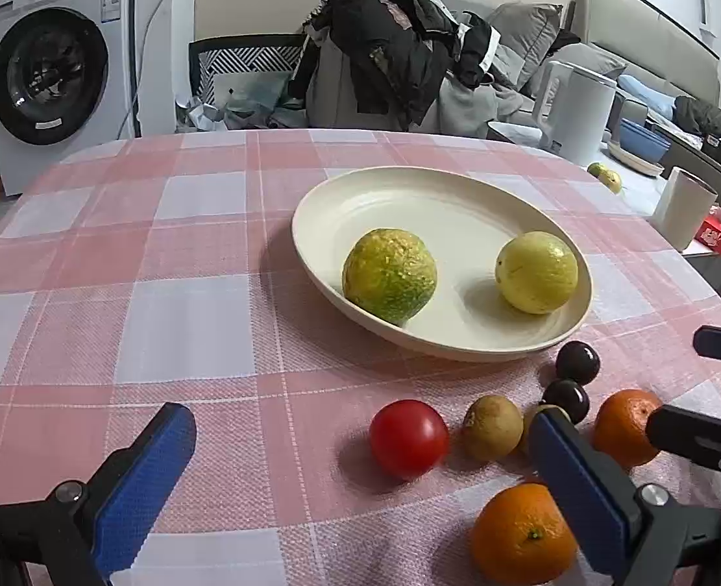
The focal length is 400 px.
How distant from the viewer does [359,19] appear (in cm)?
105.6

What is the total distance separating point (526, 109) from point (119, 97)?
1.658 m

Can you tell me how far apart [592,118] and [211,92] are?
1803mm

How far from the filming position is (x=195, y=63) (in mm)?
1661

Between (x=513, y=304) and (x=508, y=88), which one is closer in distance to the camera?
(x=513, y=304)

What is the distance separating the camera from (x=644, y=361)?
0.252m

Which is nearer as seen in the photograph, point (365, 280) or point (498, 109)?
point (365, 280)

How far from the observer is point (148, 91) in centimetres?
128.8

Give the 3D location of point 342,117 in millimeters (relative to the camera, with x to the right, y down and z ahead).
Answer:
(-67, -664, 1413)

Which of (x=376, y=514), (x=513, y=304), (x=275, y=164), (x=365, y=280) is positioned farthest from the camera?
(x=275, y=164)

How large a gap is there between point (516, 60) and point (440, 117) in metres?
0.550

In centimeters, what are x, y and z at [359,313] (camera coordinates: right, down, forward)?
(0.0, 1.1, 22.0)

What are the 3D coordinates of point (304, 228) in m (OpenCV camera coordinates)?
(-0.042, -0.049, 0.295)

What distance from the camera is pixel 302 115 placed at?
161.8 cm

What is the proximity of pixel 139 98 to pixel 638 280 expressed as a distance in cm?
170.2

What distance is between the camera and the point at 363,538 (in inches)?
5.98

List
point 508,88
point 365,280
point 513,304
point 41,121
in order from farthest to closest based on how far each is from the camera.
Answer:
point 508,88, point 41,121, point 513,304, point 365,280

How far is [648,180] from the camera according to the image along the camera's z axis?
39.65 inches

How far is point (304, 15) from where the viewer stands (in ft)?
5.371

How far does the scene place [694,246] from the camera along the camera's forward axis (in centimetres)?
68.8

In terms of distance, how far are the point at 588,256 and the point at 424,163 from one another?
22.8cm

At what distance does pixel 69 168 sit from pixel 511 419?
0.545 meters

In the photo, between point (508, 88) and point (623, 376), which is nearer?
point (623, 376)
